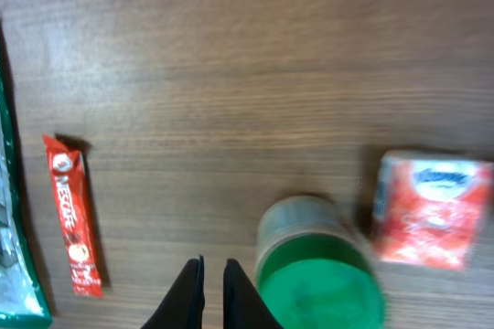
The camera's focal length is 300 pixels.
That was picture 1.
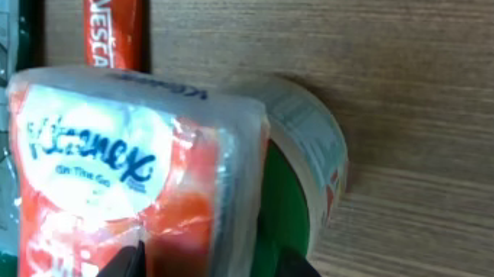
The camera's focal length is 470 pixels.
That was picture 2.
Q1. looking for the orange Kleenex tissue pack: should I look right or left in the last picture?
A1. left

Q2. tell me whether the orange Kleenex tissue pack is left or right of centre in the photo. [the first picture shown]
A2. right

